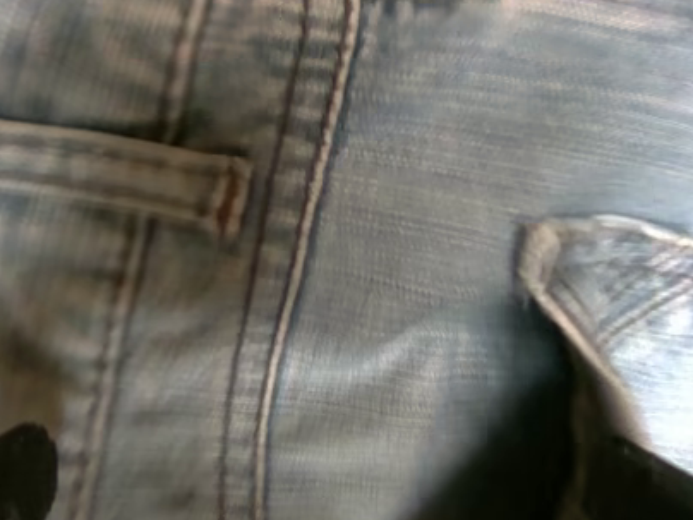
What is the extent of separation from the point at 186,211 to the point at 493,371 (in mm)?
81

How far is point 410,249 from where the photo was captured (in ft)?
0.423

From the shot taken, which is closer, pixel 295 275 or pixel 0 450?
pixel 0 450

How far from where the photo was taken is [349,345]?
130 millimetres

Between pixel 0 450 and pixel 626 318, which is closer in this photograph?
pixel 0 450

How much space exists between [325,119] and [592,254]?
69 millimetres

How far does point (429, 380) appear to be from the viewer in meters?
0.133

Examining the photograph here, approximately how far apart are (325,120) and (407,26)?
0.027m

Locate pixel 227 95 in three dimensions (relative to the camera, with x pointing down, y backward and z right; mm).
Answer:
(-37, -124, -27)

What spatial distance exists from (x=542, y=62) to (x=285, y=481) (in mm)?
115

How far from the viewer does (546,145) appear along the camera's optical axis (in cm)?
12.9

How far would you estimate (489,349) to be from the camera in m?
0.133

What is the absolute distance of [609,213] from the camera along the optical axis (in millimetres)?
130

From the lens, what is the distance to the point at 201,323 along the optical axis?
129 mm

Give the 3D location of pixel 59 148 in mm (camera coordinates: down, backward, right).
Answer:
(-25, -123, -65)

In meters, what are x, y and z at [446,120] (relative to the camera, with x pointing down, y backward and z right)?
(-0.032, -0.127, 0.023)

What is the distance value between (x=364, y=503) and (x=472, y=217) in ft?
0.244

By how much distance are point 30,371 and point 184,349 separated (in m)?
0.039

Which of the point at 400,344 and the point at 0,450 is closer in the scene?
the point at 0,450

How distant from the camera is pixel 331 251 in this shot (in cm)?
12.8

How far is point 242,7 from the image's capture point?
12.1cm
